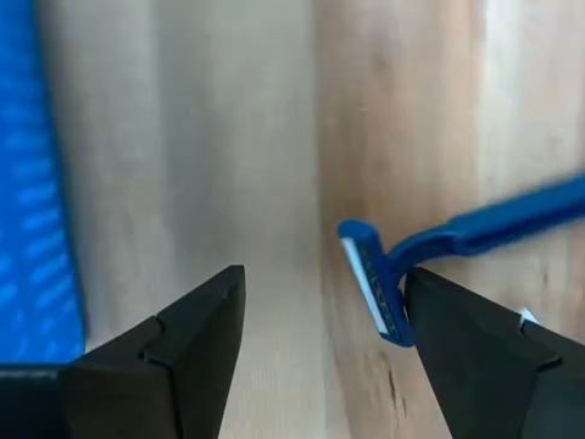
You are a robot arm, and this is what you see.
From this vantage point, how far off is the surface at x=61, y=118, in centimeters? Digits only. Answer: 11.6
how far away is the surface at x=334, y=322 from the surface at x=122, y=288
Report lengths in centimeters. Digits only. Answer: 6.7
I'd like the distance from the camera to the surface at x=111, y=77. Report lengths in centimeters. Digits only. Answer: 11.2
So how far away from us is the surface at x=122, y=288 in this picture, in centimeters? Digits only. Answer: 12.5
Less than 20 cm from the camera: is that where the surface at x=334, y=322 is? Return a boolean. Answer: True
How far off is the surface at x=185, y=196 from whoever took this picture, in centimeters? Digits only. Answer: 11.7
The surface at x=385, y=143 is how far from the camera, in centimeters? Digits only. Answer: 10.8
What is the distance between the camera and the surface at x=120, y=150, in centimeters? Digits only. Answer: 11.6
